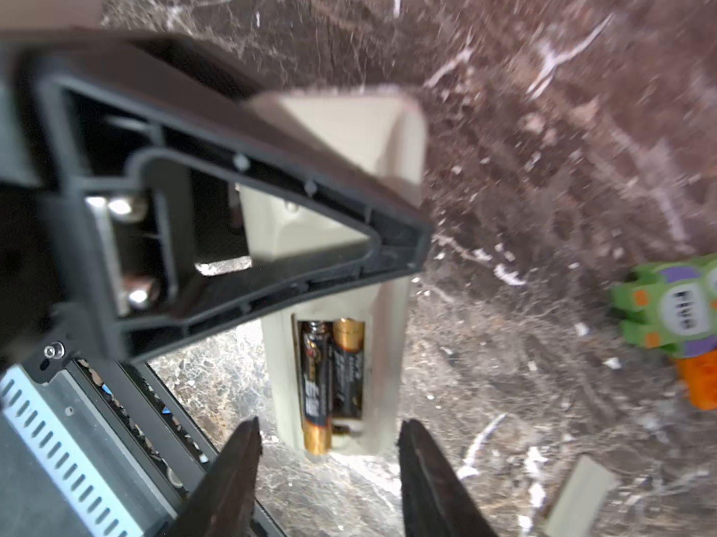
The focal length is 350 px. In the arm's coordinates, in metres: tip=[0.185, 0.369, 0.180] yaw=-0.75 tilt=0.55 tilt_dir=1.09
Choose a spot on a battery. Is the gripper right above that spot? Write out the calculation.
Battery: at (349, 330)
Going straight down, the gripper lands at: (334, 403)
Offset right in the picture ≈ 0.006 m
Offset up in the picture ≈ 0.026 m
Picture right, in the arm's axes = (cos(yaw), sin(yaw)) = (cos(-0.75), sin(-0.75)) = (0.732, -0.682)
Picture up, in the arm's axes = (-sin(yaw), cos(yaw)) = (0.682, 0.732)
Move = offset right × picture right + offset up × picture up = 0.006 × (0.732, -0.682) + 0.026 × (0.682, 0.732) = (0.022, 0.015) m
Target = tip + move = (0.185, 0.369) + (0.022, 0.015) = (0.207, 0.384) m
Length of the move = √(0.022² + 0.015²) = 0.027 m
Lined up (within 0.02 m)? 0.027 ≥ 0.02, so no
